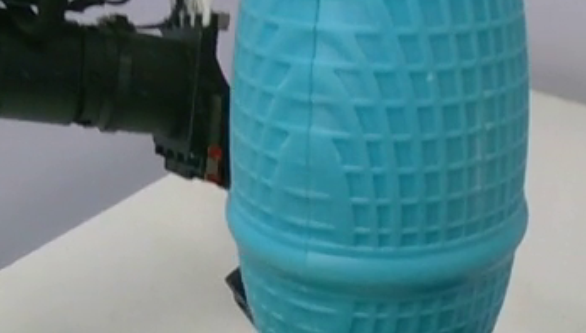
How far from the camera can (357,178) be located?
0.296 ft

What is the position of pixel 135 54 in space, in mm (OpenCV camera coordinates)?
(-80, -56, 402)

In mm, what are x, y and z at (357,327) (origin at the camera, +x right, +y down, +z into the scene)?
(9, 22, 98)

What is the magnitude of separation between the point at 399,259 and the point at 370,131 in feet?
0.06

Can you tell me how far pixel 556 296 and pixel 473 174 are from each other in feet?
1.50

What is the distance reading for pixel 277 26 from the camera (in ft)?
0.30

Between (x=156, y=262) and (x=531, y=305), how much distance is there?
345mm

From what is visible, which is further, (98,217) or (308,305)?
(98,217)

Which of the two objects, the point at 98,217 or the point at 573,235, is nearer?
the point at 573,235

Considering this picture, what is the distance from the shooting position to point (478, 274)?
97 millimetres

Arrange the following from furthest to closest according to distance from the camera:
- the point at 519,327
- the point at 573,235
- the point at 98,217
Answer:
1. the point at 98,217
2. the point at 573,235
3. the point at 519,327

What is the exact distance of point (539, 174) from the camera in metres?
0.64

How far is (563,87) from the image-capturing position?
2.524 feet

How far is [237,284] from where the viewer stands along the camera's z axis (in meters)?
0.62

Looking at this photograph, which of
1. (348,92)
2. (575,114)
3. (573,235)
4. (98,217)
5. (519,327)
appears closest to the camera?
(348,92)

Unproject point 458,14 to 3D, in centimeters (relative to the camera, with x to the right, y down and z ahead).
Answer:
(2.0, -1.8, 8.8)

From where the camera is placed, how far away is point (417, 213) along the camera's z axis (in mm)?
91

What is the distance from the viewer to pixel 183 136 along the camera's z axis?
0.42m

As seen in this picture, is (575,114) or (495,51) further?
(575,114)

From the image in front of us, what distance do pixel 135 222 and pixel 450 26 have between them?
0.69m

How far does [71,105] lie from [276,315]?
1.044 ft

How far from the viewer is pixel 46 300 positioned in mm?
680
